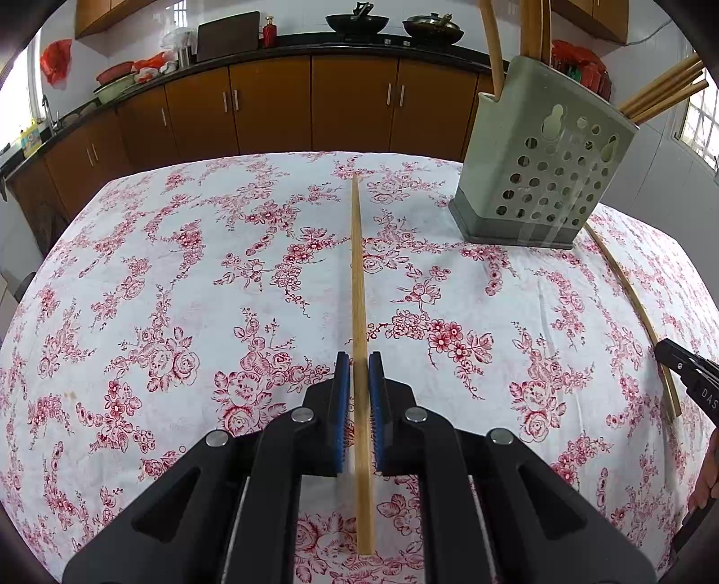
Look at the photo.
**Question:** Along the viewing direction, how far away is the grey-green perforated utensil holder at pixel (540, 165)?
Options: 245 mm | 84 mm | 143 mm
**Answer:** 143 mm

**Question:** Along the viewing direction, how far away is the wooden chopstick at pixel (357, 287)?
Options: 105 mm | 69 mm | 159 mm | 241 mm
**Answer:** 159 mm

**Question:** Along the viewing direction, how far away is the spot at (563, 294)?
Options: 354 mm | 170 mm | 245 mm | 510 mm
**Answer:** 170 mm

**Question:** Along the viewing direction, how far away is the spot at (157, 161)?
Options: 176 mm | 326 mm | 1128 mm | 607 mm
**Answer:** 1128 mm

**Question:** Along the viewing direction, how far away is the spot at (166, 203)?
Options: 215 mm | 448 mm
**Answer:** 215 mm

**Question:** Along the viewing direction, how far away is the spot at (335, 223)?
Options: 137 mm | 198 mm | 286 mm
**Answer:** 198 mm

